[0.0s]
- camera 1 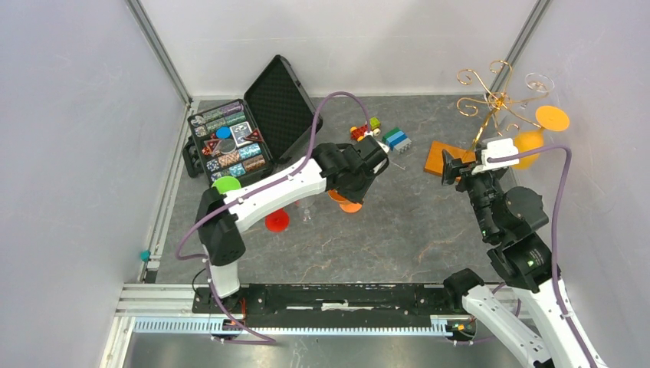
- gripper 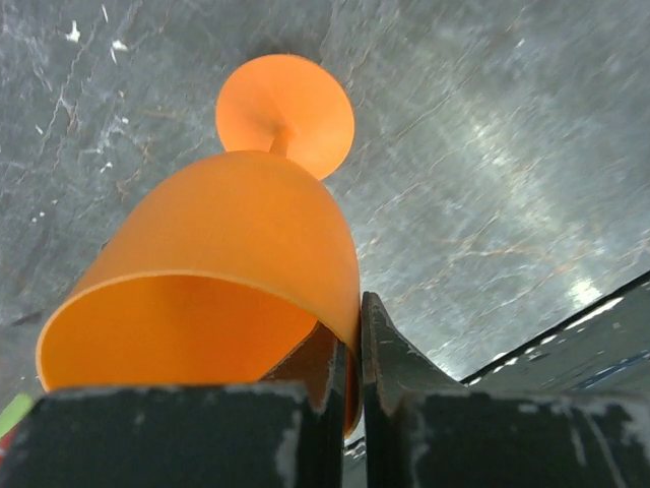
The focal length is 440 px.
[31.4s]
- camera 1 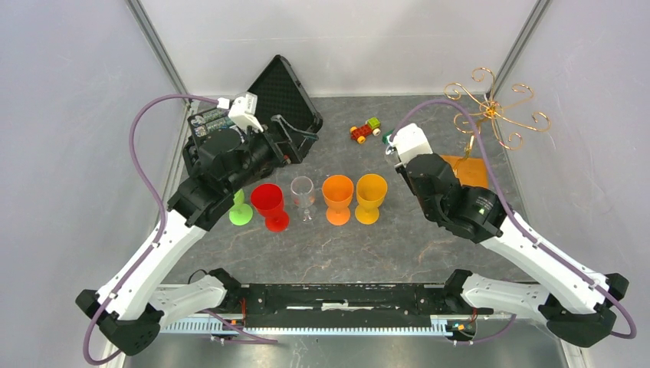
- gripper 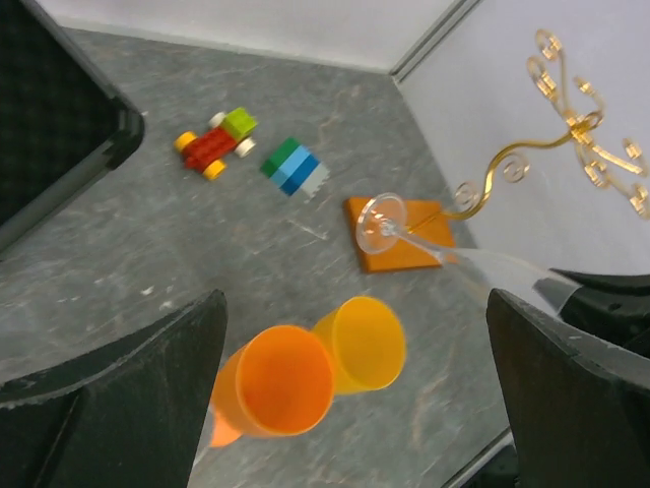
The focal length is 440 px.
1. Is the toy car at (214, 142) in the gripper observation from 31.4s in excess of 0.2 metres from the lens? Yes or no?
Yes.
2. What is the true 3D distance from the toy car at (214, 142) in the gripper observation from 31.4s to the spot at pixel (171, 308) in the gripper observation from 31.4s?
0.217 metres.
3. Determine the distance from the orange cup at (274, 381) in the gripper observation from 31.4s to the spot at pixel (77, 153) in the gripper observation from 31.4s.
0.250 metres.
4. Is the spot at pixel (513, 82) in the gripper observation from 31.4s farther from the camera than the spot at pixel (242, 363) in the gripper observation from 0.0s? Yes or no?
Yes.
